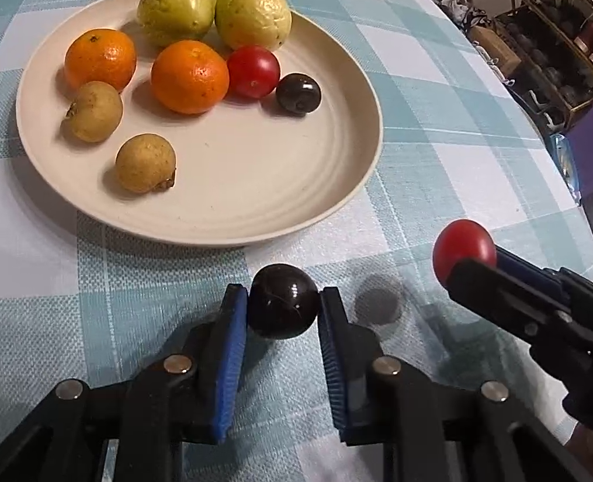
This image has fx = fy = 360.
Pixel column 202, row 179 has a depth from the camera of 0.163 m.
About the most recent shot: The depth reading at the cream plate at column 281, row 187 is 0.176 m.
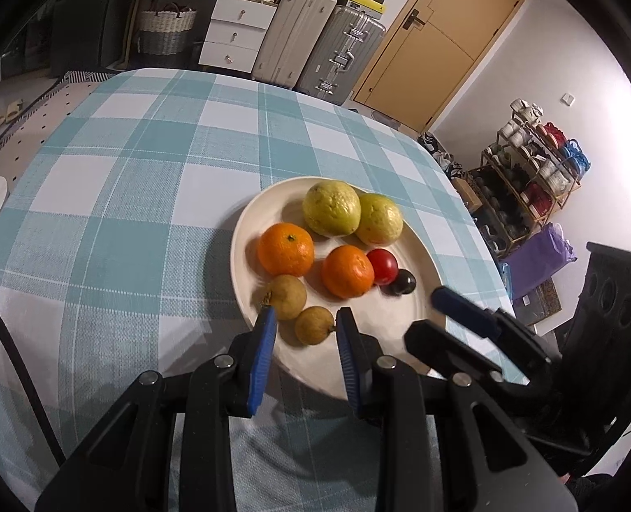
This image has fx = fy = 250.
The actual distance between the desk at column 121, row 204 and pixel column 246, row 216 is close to 0.109 m.
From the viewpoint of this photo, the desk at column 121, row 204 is 0.156 m away.
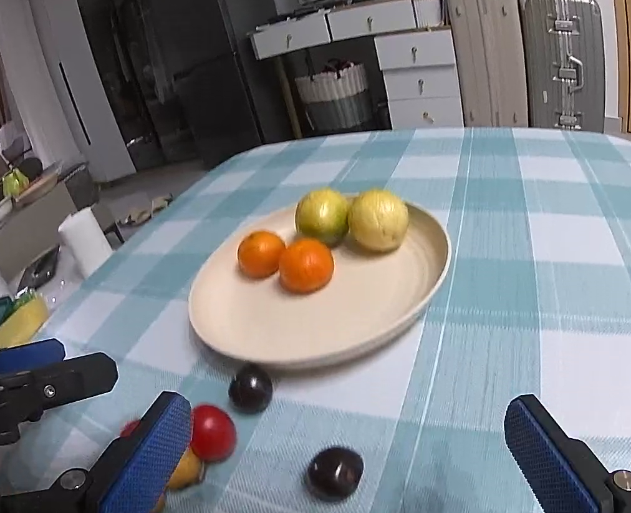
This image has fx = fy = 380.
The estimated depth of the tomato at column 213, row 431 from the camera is 0.175 m.
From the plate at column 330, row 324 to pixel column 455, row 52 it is 1.588 m.
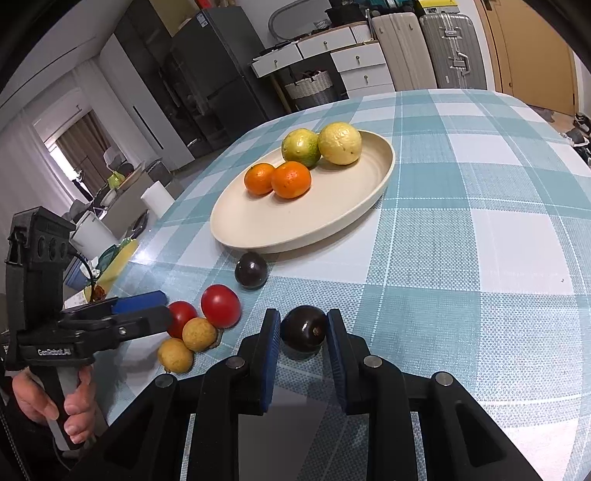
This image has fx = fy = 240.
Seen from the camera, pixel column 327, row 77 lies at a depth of 1.484 m.
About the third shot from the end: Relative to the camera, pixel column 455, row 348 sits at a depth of 0.102 m.
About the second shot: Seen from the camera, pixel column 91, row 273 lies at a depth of 0.122 m.
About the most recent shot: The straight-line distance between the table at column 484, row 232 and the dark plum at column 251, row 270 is 0.172 m.
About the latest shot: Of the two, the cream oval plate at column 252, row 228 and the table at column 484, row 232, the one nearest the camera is the table.
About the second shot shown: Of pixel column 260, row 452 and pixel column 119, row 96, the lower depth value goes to pixel column 260, row 452.
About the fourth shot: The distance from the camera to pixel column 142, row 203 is 1.053 m.
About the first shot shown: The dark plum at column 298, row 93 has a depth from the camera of 0.185 m.
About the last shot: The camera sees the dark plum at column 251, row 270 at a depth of 0.169 m.
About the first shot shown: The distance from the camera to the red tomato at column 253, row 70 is 0.174 m.
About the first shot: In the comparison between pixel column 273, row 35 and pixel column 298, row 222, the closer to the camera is pixel column 298, row 222.
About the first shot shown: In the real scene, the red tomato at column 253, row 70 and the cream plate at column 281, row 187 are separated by 0.065 m, point to point.
